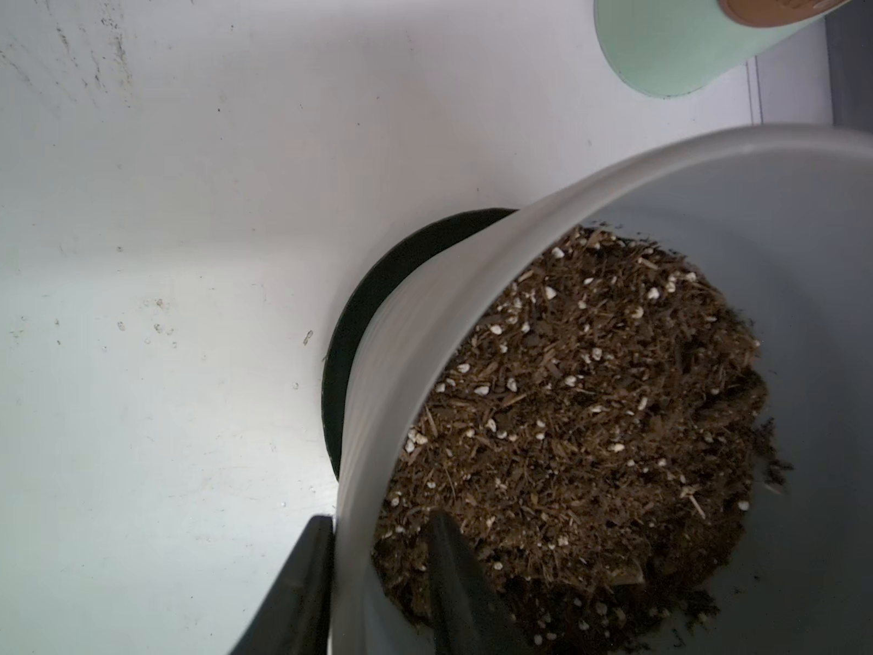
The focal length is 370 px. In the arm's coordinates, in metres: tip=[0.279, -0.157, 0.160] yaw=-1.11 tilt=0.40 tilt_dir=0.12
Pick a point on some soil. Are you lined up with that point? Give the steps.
Soil: pixel (575, 398)
Going straight down, the gripper lands at: (352, 380)
Error right in the picture: about 0.079 m
Error up in the picture: about 0.019 m (as if seen from straight overhead; perspective puts the point's pixel below the landing spot)
Picture right, in the arm's axes = (cos(yaw), sin(yaw)) = (cos(-1.11), sin(-1.11)) = (0.445, -0.896)
Picture up, in the arm's axes = (-sin(yaw), cos(yaw)) = (0.896, 0.445)
Move = error right * picture right + error up * picture up = 0.079 * (0.445, -0.896) + 0.019 * (0.896, 0.445) = (0.052, -0.062) m
Goal = tip + move = (0.279, -0.157) + (0.052, -0.062) = (0.331, -0.219) m
Length of the move = sqrt(0.052^2 + (-0.062)^2) = 0.081 m
Lined up (within 0.02 m)? 0.081 >= 0.02, so no
